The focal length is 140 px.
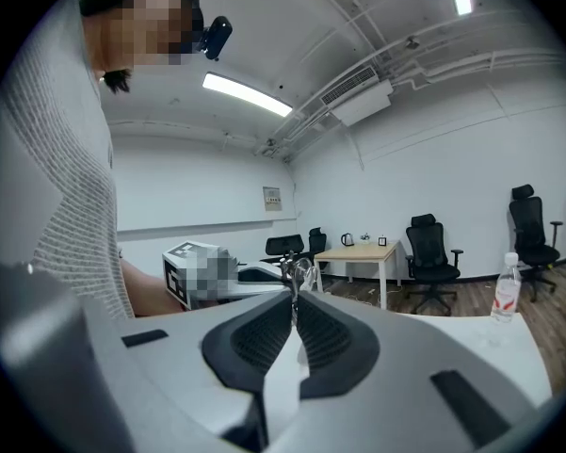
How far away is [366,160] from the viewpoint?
2051mm

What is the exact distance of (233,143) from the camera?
8.801 feet

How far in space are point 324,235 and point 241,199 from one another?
180.0 centimetres

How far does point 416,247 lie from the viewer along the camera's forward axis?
1419mm

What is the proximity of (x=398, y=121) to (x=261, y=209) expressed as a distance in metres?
3.006

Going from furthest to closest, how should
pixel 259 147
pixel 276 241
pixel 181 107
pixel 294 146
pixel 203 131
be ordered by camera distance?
pixel 294 146 > pixel 259 147 > pixel 203 131 > pixel 181 107 > pixel 276 241

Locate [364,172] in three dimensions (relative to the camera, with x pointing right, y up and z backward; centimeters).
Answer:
(138.4, 91.3, -211.0)

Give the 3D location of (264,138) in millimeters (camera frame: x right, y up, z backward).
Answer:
(-411, 1807, -2668)

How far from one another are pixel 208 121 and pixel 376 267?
150.27 inches

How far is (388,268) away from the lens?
1.932 meters

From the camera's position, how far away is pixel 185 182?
2.155 metres

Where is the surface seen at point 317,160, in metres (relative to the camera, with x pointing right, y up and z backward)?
(0.749, 1.442, -2.879)

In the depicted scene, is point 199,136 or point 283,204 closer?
point 199,136

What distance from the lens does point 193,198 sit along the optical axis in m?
2.240

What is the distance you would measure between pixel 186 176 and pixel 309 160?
2.542 m

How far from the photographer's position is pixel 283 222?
3364mm

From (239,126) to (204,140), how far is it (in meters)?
0.740

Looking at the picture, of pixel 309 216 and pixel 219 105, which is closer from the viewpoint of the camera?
pixel 219 105

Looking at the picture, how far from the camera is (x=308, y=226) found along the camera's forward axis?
3.278m

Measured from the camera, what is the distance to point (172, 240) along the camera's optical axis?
79.24 inches

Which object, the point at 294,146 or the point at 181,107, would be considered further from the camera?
the point at 294,146

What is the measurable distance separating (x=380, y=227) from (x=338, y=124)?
2.088 meters

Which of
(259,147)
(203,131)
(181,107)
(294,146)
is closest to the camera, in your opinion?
(181,107)
